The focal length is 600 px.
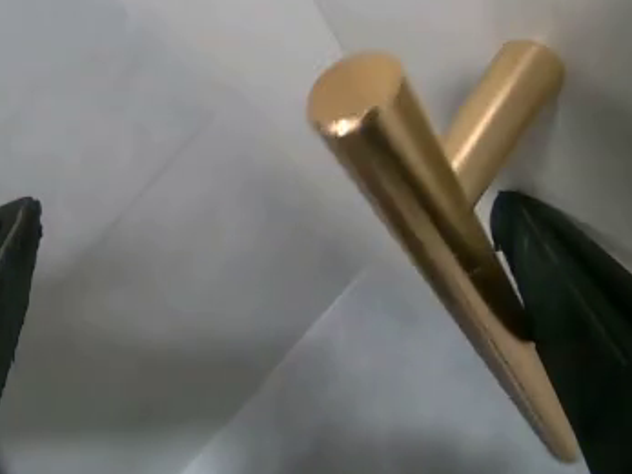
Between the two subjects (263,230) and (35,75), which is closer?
(35,75)

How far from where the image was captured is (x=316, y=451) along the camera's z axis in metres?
0.767

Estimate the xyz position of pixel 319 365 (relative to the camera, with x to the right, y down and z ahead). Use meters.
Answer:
(0.002, 0.174, 0.817)

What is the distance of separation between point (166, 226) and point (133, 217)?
0.140 feet

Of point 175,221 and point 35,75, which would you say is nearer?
point 35,75

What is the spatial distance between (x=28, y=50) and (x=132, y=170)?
16.4cm

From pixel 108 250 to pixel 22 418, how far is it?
0.774 ft

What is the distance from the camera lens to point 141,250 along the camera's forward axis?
62.9 cm

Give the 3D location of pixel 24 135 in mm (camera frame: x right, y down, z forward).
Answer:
(-251, -88, 480)

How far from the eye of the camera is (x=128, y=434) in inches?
29.54

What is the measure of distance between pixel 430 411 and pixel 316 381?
0.161 metres

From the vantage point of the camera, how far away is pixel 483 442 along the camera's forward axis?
0.677 metres

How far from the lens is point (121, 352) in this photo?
681 mm

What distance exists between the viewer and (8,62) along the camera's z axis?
0.430 metres

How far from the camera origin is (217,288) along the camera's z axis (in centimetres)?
71.5

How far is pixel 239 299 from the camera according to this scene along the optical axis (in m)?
0.741

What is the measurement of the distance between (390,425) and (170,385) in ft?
0.906

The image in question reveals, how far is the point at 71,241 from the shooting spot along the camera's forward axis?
57.6 cm

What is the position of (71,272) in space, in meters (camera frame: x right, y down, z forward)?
(-0.256, 0.038, 0.594)

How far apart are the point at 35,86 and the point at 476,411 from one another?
1.855ft
